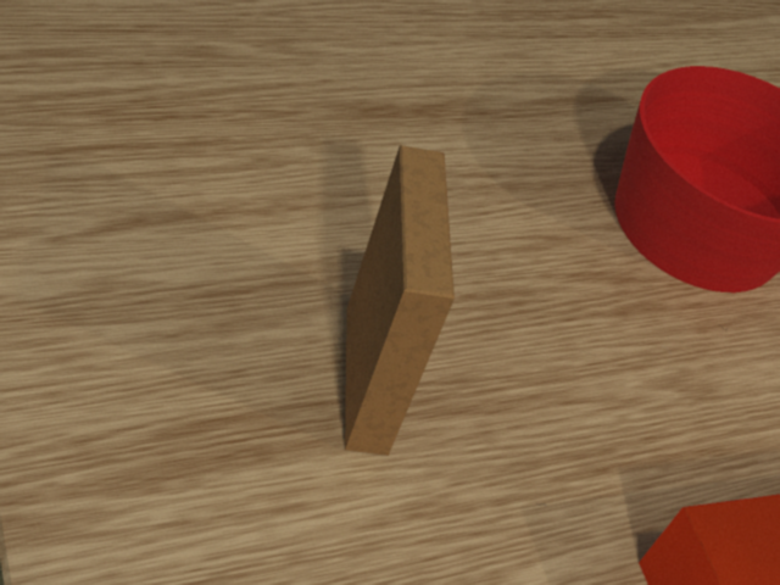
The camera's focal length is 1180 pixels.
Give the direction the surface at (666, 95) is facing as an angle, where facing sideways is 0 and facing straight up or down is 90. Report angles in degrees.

10°.

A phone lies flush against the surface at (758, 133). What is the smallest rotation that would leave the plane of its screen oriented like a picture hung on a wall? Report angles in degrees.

10°.

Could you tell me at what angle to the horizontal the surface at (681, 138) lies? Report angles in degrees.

79°.

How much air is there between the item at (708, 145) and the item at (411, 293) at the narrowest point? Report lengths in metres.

0.123 m.

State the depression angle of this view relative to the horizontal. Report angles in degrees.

46°.

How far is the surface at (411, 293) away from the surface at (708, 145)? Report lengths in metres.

0.268 m.

